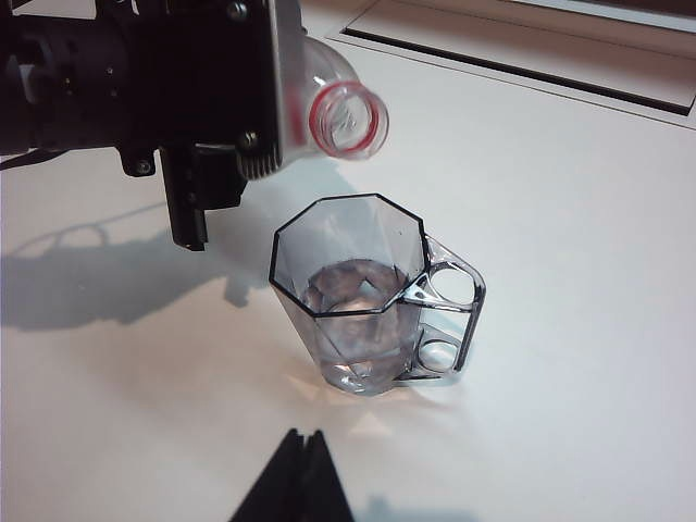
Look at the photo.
If the hand keeps moving straight where it points, how far until the fingertips are level with the mug?
(A) 14 centimetres
(B) 7 centimetres
(C) 19 centimetres
(D) 10 centimetres
(C)
Check whether the end effector's approach axis comes within 3.8 centimetres of the mug.
(A) Yes
(B) No
(B)
